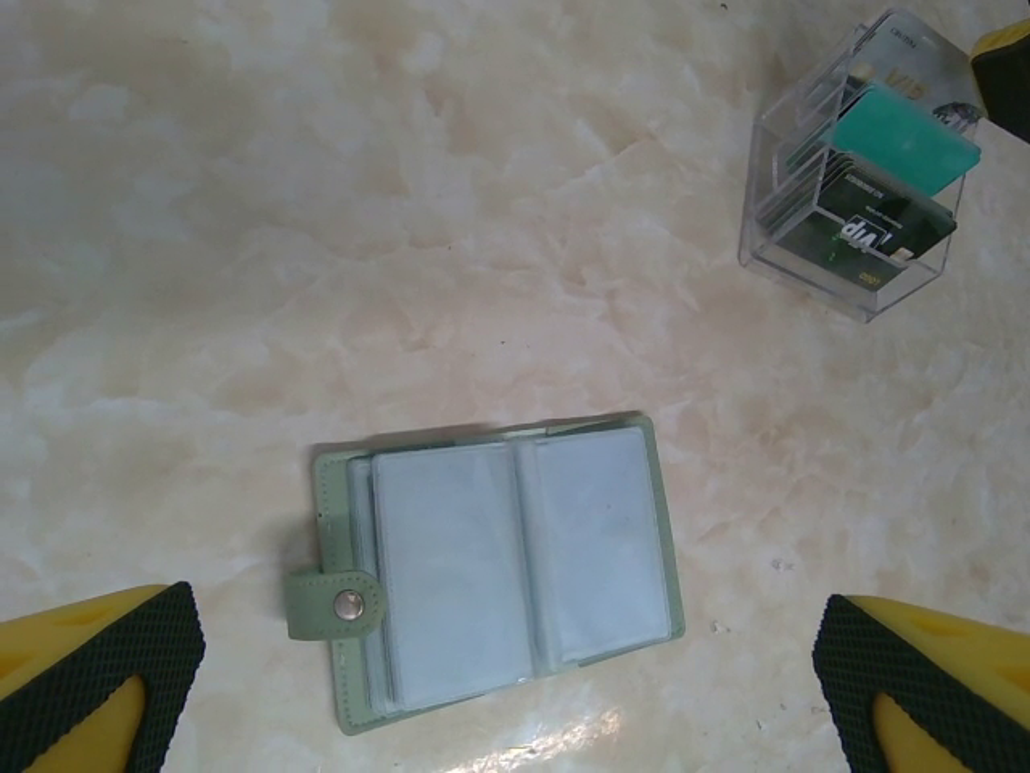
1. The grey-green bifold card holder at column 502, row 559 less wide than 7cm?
no
